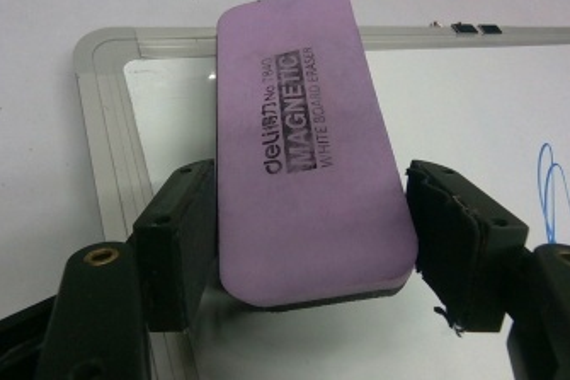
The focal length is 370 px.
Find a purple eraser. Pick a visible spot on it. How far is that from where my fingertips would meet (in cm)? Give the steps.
Where the fingertips would meet: pixel (308, 200), depth ≈ 11.4 cm
Purple eraser: pixel (319, 241), depth ≈ 8.4 cm
Forward = object depth − fingertip depth = 8.4 − 11.4 = -3.0 cm
Right of the fingertips ≈ 0.0 cm
Down from the fingertips ≈ 0.7 cm
Total distance = √(forward² + right² + down²) = √((-3.0)² + 0.0² + 0.7²) = 3.1 cm
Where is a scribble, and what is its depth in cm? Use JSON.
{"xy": [552, 172], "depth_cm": 19.5}
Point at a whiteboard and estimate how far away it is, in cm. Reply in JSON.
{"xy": [489, 108], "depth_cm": 20.7}
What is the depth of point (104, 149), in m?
0.126
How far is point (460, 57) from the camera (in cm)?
22.5
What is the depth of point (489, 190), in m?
0.175
